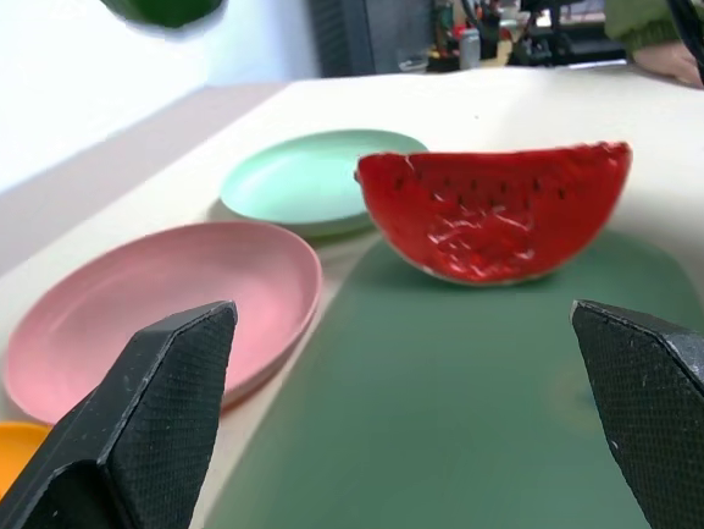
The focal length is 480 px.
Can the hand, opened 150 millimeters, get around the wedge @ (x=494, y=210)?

yes

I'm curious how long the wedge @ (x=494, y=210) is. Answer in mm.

In real life, the wedge @ (x=494, y=210) is about 137 millimeters long.

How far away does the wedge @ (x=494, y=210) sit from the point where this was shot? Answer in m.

The range from the camera to the wedge @ (x=494, y=210) is 0.287 meters.

